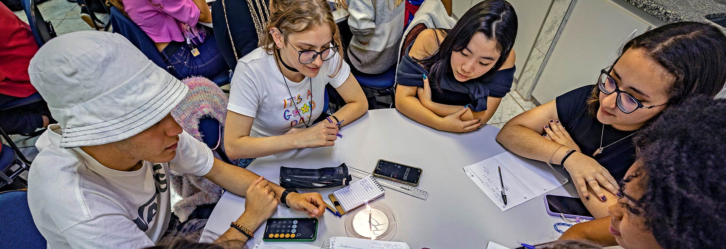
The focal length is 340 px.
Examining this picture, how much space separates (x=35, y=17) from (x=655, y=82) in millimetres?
2881

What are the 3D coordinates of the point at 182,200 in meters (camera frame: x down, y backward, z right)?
(0.31, -1.35, -0.72)

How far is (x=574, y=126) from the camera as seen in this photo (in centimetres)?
139

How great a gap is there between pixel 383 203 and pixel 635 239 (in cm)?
66

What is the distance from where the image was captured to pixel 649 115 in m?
1.16

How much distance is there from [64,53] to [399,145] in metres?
1.06

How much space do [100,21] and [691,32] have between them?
16.8ft

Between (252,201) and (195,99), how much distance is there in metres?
0.52

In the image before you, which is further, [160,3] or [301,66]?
[160,3]

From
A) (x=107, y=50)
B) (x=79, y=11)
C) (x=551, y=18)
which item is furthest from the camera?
(x=79, y=11)

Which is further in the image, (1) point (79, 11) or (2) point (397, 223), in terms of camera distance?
(1) point (79, 11)

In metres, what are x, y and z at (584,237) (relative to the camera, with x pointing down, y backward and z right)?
(0.34, -1.02, 0.67)

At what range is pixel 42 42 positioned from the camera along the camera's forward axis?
1.91 meters

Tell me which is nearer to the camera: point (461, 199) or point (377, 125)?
point (461, 199)

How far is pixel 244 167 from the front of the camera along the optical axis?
5.16 ft

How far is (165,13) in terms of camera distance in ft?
6.93

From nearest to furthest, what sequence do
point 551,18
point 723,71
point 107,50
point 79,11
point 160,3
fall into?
point 107,50, point 723,71, point 160,3, point 551,18, point 79,11

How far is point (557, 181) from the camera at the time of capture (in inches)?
50.1

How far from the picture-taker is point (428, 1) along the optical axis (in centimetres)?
198

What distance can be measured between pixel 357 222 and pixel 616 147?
1.03 meters

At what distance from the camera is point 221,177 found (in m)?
1.25

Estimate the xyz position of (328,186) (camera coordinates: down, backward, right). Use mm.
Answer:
(218, -1181, -121)

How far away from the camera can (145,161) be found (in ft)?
3.53
